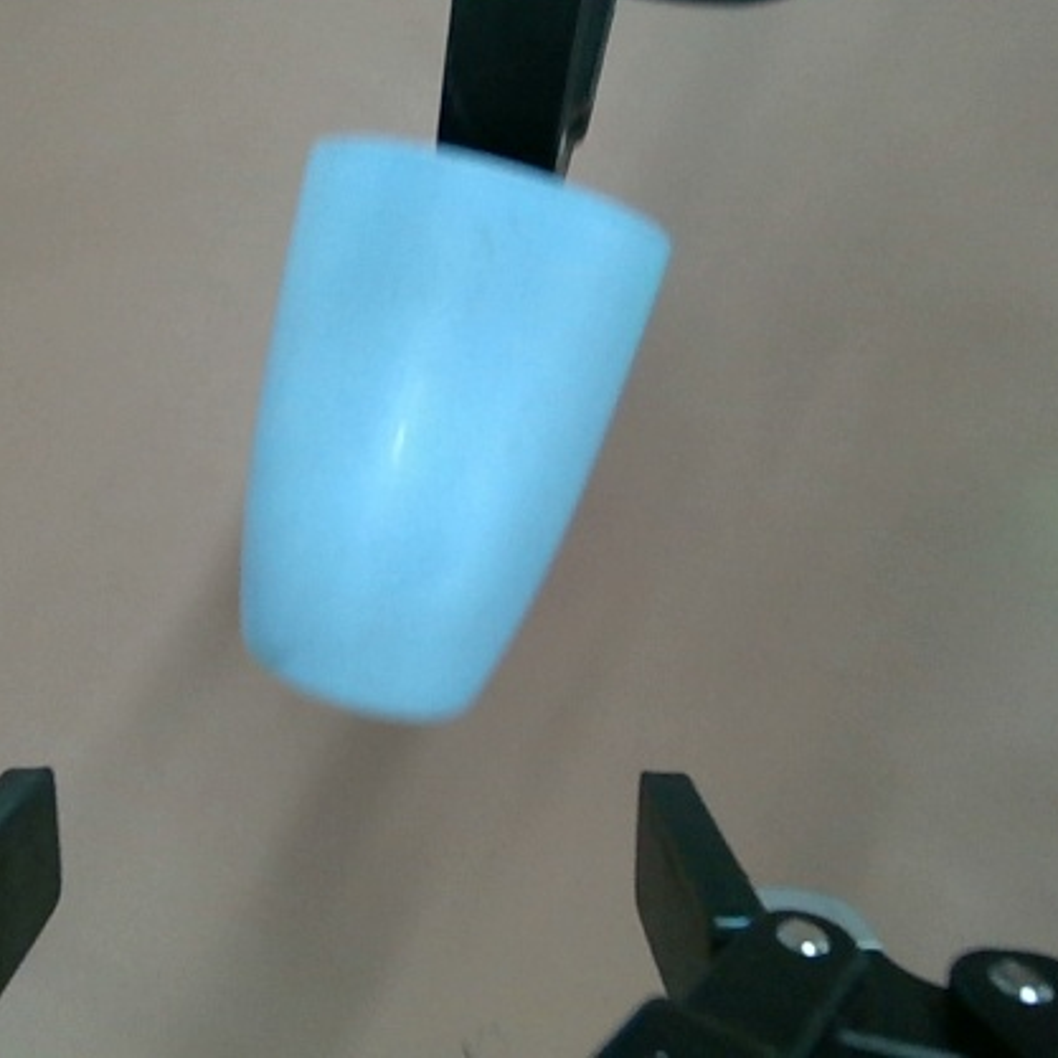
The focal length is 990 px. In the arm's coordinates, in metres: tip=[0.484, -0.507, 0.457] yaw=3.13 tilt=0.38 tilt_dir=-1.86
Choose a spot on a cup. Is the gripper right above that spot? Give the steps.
Cup: at (465, 303)
Going straight down, the gripper lands at: (318, 763)
Gap right in the image ~ 0.027 m
Gap up in the image ~ 0.106 m
Image right, in the arm's axes = (cos(yaw), sin(yaw)) = (cos(3.13), sin(3.13)) = (-1.000, 0.012)
Image up, in the arm's axes = (-sin(yaw), cos(yaw)) = (-0.012, -1.000)
Move = gap right * image right + gap up * image up = 0.027 * (-1.000, 0.012) + 0.106 * (-0.012, -1.000) = (-0.028, -0.106) m
New position = tip + move = (0.484, -0.507) + (-0.028, -0.106) = (0.456, -0.613) m
Distance to move = sqrt((-0.028)**2 + (-0.106)**2) = 0.110 m
Lined up (within 0.02 m)? 0.110 >= 0.02, so no
